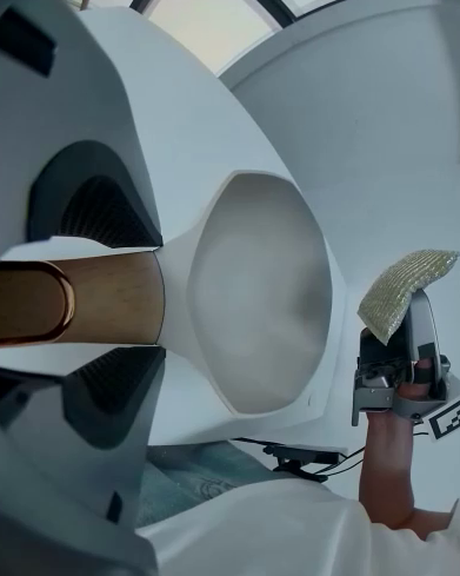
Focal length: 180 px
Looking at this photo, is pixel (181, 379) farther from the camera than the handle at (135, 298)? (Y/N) Y
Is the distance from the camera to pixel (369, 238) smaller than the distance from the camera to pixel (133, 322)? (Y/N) N
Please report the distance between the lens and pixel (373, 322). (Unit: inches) 5.9 in
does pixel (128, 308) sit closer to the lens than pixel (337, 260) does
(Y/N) Y
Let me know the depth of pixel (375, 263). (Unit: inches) 28.8 in
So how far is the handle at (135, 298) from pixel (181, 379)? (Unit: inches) 6.9 in
